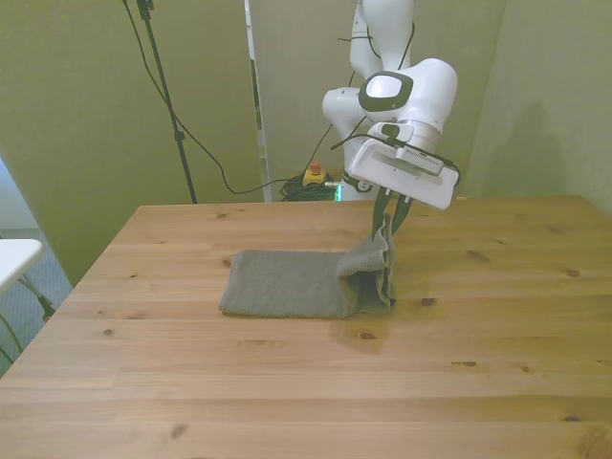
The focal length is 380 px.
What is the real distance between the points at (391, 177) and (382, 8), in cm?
35.5
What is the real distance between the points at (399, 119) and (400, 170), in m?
0.099
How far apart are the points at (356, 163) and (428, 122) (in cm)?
14.5
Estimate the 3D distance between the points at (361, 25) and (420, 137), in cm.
31.0
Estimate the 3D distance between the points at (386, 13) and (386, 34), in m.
0.043
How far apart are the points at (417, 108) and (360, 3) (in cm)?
27.1
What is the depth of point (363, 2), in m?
0.755
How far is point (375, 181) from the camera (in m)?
0.678
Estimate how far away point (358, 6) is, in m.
0.767
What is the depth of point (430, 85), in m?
0.664
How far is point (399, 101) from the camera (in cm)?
67.6
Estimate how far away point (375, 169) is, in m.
0.675
